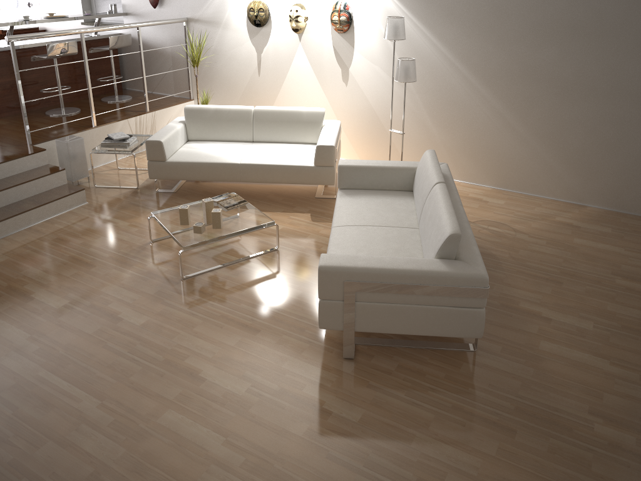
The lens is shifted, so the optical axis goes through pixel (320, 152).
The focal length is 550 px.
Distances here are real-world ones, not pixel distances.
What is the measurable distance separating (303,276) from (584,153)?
2.85 m

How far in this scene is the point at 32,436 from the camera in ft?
8.44

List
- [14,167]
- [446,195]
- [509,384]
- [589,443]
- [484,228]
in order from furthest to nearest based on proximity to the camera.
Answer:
1. [14,167]
2. [484,228]
3. [446,195]
4. [509,384]
5. [589,443]

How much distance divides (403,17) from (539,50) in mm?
1254

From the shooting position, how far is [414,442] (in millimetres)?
2535

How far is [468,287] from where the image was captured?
2855 mm

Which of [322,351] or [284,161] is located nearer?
[322,351]

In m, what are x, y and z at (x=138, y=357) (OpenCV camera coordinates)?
(-1.03, 1.15, 3.09)

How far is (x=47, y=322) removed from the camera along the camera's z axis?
134 inches

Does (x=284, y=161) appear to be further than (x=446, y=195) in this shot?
Yes

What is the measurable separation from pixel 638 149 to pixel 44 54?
6518mm

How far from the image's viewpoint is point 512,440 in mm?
2545

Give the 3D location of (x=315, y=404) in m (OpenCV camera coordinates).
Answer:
(-0.03, 1.27, 2.75)

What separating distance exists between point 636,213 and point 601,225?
1.48 ft

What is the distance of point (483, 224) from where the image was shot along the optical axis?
15.4 feet

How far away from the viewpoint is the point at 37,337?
10.7 ft

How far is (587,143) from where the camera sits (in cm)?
491

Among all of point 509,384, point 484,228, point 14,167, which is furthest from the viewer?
point 14,167

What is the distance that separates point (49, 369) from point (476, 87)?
164 inches

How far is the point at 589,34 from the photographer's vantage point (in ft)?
15.3

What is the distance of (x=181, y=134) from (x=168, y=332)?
261 cm

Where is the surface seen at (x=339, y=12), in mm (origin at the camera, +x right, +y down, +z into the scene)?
(199, -1467, 5726)

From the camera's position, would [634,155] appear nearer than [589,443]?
No
